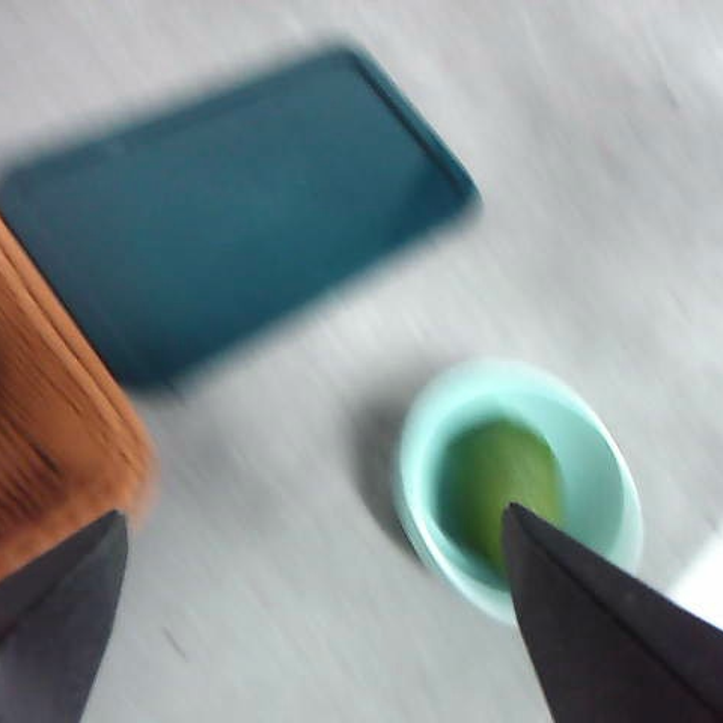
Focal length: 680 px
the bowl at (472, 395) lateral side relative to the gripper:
Right
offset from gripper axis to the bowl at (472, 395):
80 mm to the right; 70 mm down
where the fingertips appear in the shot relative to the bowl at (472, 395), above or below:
Below
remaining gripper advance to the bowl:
224 mm
